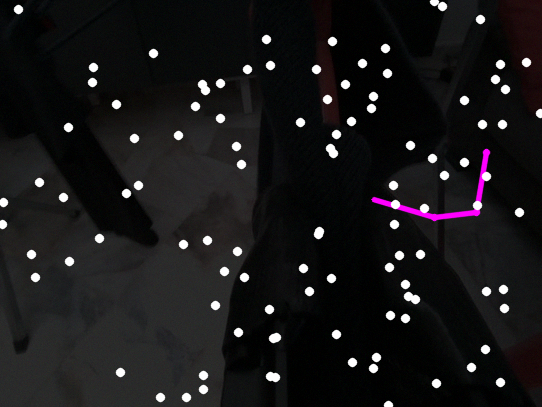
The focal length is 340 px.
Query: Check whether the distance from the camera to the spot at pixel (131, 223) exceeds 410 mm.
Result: yes
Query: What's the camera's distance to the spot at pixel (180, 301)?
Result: 907 mm
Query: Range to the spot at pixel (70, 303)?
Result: 916 mm
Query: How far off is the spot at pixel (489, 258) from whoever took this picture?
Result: 976 mm
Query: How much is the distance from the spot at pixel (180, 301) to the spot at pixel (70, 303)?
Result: 302 mm
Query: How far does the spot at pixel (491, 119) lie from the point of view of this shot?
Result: 987 mm
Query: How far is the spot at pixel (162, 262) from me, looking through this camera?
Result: 998 mm
